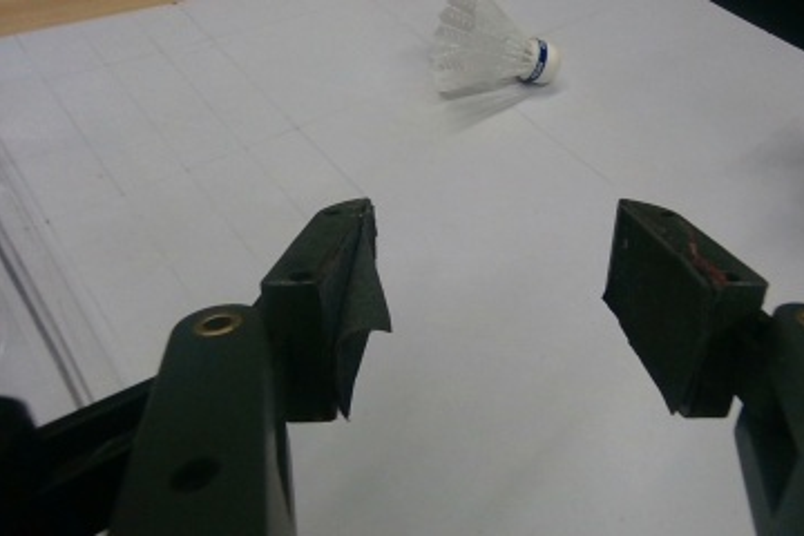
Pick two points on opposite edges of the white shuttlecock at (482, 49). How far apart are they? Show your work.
True size ≈ 8.0 cm
Edges: (432, 49), (557, 49)
Apparent size = 557 − 432 = 125 px
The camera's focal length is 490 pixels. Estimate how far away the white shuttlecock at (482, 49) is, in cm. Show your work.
Depth = focal length × true size ÷ apparent size = 490 × 8.0 ÷ 125 = 31.4 cm
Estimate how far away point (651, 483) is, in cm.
18.2
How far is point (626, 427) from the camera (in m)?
0.194
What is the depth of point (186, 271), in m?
0.205
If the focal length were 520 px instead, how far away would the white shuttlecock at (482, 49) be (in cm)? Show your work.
Depth = focal length × true size ÷ apparent size = 520 × 8.0 ÷ 125 = 33.3 cm
